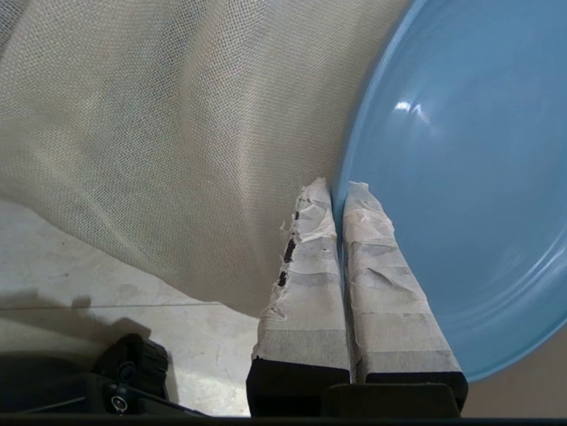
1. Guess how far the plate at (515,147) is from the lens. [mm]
181 mm
